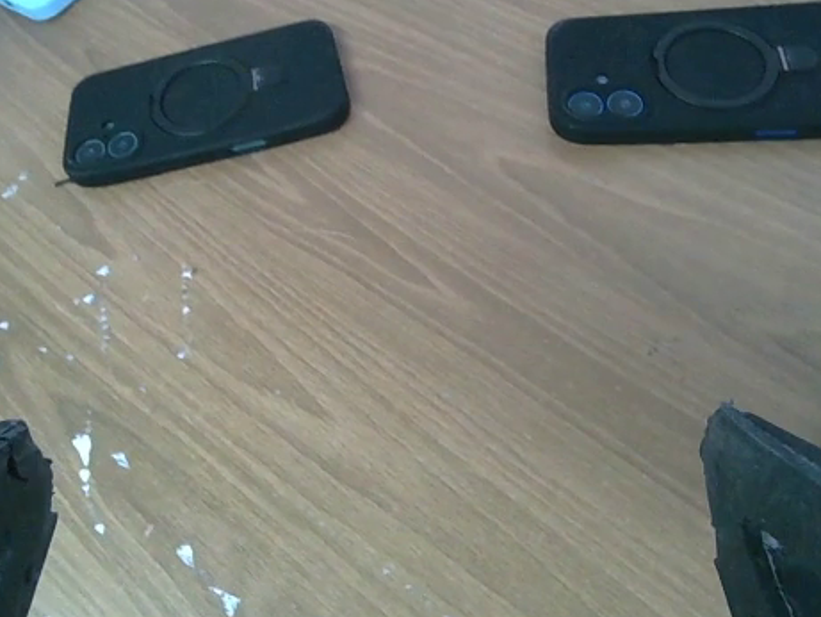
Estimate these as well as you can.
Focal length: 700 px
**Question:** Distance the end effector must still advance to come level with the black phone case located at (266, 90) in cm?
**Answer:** 28.4

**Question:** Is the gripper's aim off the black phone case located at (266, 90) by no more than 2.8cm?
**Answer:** no

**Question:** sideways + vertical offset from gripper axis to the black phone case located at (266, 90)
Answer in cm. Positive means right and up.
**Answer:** (-5.6, -2.9)

